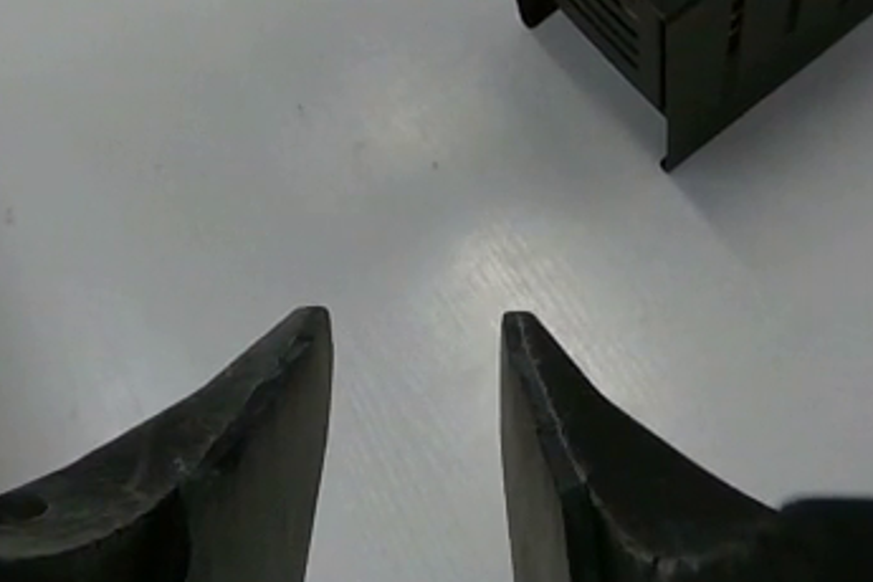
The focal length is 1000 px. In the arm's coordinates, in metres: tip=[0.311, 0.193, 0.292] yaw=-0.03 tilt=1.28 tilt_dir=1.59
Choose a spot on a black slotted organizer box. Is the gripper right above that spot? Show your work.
Black slotted organizer box: at (712, 11)
Going straight down, the gripper lands at: (566, 521)
Error right in the image: about 0.065 m
Error up in the image: about 0.153 m
Image right, in the arm's axes = (cos(yaw), sin(yaw)) = (cos(-0.03), sin(-0.03)) = (1.000, -0.030)
Image up, in the arm's axes = (-sin(yaw), cos(yaw)) = (0.030, 1.000)
Move = error right * image right + error up * image up = 0.065 * (1.000, -0.030) + 0.153 * (0.030, 1.000) = (0.070, 0.151) m
New position = tip + move = (0.311, 0.193) + (0.070, 0.151) = (0.381, 0.344) m
Distance to move = sqrt(0.070^2 + 0.151^2) = 0.166 m
Lined up (within 0.02 m)? 0.166 >= 0.02, so no
